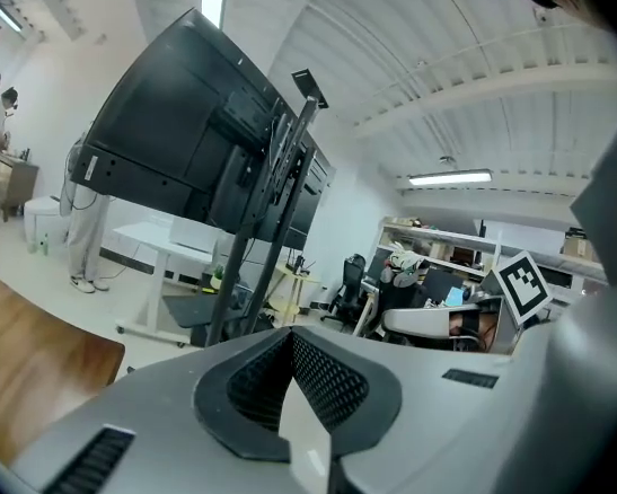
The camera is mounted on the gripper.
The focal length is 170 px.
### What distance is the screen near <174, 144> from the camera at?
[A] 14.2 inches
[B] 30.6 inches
[A]

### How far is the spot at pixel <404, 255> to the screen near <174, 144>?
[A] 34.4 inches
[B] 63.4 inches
[B]

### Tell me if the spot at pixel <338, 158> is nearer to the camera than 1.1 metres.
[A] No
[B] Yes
[A]

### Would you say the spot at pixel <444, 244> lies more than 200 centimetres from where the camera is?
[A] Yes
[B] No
[A]

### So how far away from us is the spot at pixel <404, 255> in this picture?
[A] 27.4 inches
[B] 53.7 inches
[B]

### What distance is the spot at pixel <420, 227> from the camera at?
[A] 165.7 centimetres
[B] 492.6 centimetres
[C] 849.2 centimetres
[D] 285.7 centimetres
[D]

